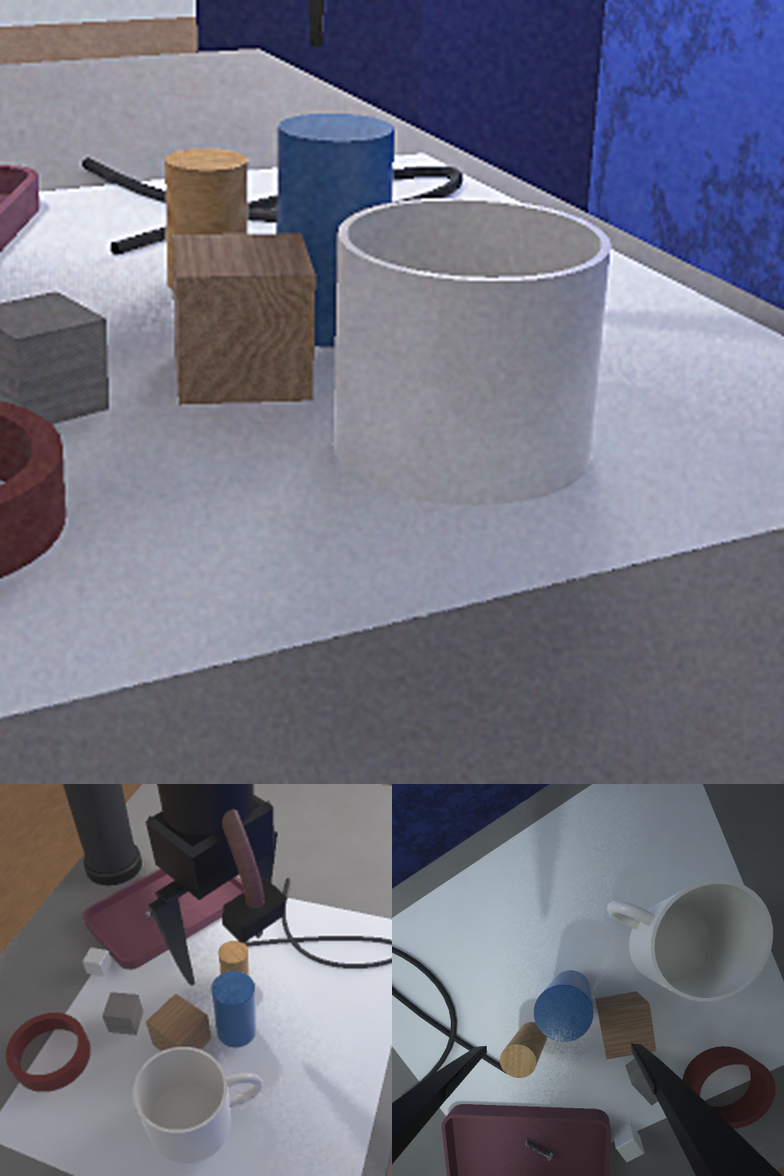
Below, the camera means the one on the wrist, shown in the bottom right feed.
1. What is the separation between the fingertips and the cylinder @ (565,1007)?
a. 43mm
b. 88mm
a. 43mm
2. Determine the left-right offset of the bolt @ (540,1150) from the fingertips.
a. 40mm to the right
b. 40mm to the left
b. 40mm to the left
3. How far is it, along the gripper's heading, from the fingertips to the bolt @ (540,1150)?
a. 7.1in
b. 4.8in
b. 4.8in
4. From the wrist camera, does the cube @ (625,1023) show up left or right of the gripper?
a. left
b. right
b. right
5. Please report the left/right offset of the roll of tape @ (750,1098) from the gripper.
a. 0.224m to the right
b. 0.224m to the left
a. 0.224m to the right
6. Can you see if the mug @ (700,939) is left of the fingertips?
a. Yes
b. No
b. No
